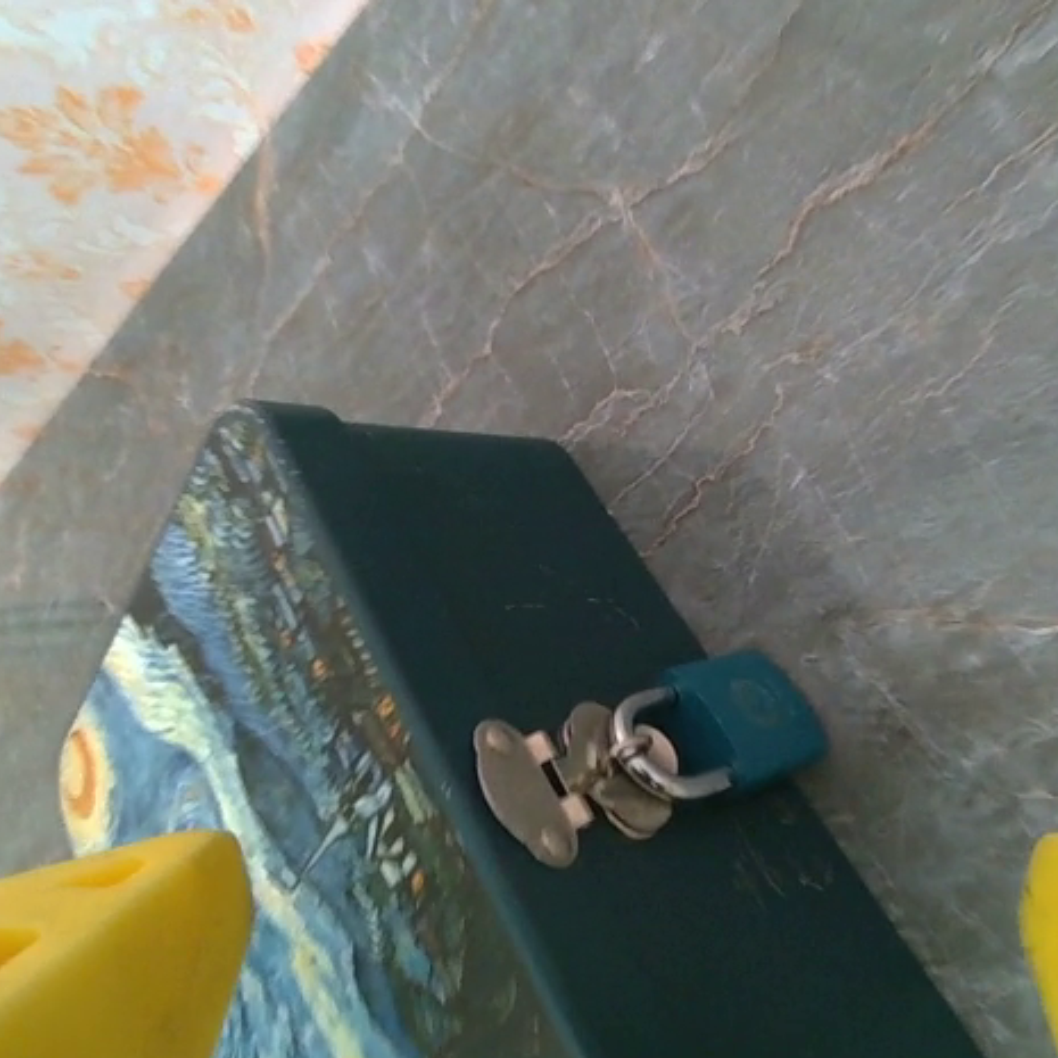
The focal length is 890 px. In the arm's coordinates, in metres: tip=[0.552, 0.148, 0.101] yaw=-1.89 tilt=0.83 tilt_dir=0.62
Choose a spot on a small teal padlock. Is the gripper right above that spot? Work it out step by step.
Small teal padlock: pixel (745, 715)
Spot straight below the gripper: (933, 744)
Offset right in the image ≈ -0.026 m
Offset up in the image ≈ 0.004 m
Image right, in the arm's axes = (cos(yaw), sin(yaw)) = (cos(-1.89), sin(-1.89)) = (-0.314, -0.949)
Image up, in the arm's axes = (-sin(yaw), cos(yaw)) = (0.949, -0.314)
Move = offset right · image right + offset up · image up = -0.026 · (-0.314, -0.949) + 0.004 · (0.949, -0.314) = (0.012, 0.023) m
Target = tip + move = (0.552, 0.148) + (0.012, 0.023) = (0.564, 0.171) m
Length of the move = √(0.012² + 0.023²) = 0.026 m
Lined up (within 0.02 m)? 0.026 ≥ 0.02, so no
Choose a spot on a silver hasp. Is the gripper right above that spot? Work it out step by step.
Silver hasp: pixel (556, 788)
Spot straight below the gripper: (933, 744)
Offset right in the image ≈ -0.032 m
Offset up in the image ≈ -0.001 m
Image right, in the arm's axes = (cos(yaw), sin(yaw)) = (cos(-1.89), sin(-1.89)) = (-0.314, -0.949)
Image up, in the arm's axes = (-sin(yaw), cos(yaw)) = (0.949, -0.314)
Move = offset right · image right + offset up · image up = -0.032 · (-0.314, -0.949) + (-0.001) · (0.949, -0.314) = (0.009, 0.031) m
Target = tip + move = (0.552, 0.148) + (0.009, 0.031) = (0.561, 0.179) m
Length of the move = √(0.009² + 0.031²) = 0.032 m
Lined up (within 0.02 m)? 0.032 ≥ 0.02, so no
